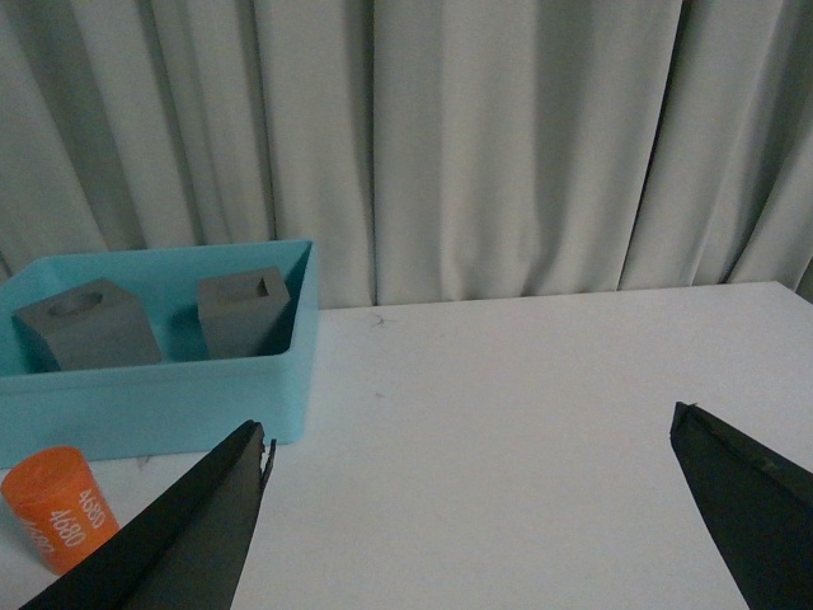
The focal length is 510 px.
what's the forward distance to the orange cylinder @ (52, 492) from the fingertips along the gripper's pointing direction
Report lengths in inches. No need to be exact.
5 inches

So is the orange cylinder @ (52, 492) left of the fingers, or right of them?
Left

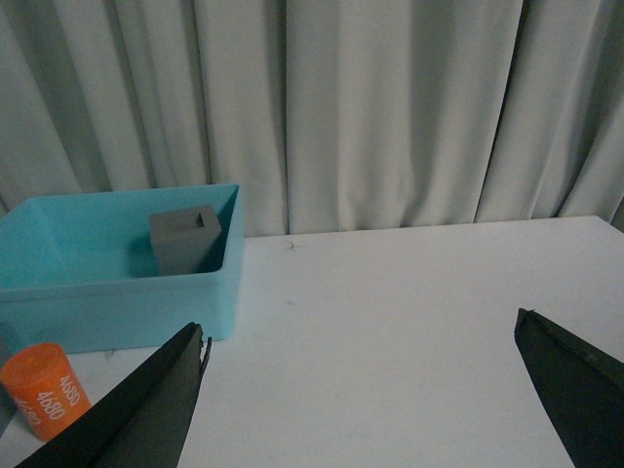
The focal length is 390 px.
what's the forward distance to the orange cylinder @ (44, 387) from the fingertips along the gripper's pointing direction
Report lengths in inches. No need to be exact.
5 inches

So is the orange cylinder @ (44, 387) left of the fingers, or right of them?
Left

